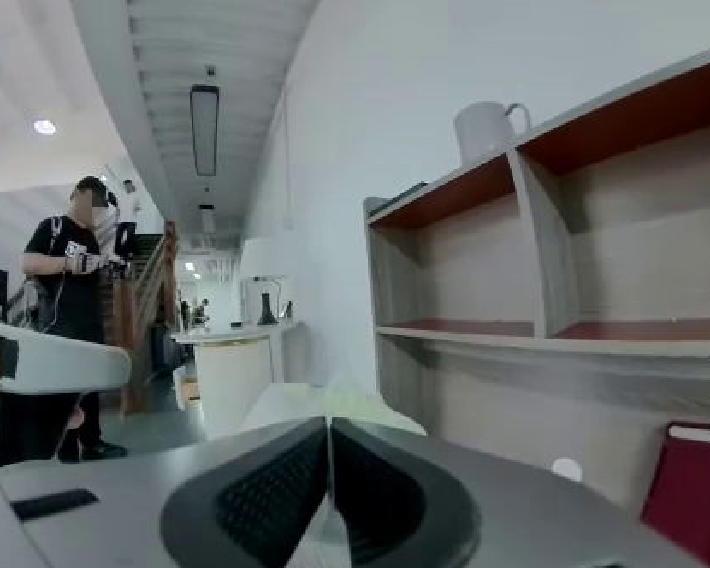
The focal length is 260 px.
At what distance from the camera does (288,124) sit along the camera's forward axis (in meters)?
1.605

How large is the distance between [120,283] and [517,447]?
2.659 metres

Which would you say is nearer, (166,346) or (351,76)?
(351,76)

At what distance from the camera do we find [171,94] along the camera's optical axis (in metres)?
1.631

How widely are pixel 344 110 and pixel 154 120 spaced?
2287 millimetres

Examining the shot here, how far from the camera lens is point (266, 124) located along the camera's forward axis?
2.263 m

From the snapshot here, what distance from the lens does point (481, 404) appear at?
0.430 meters

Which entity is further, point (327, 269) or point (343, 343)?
point (327, 269)

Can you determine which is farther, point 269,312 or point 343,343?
point 269,312

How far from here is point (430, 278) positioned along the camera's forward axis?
0.550 meters

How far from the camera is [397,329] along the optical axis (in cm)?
44.0

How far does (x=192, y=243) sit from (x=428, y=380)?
15.139 feet

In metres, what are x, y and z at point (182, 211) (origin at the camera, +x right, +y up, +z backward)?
(-2.944, 1.287, -3.838)

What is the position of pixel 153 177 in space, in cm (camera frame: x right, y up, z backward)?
(-246.6, 136.2, -255.8)

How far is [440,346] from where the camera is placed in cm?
52.2

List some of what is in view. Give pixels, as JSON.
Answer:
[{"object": "pale pack", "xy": [315, 401]}]

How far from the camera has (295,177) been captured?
1.449m

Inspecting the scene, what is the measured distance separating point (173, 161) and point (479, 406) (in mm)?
3631
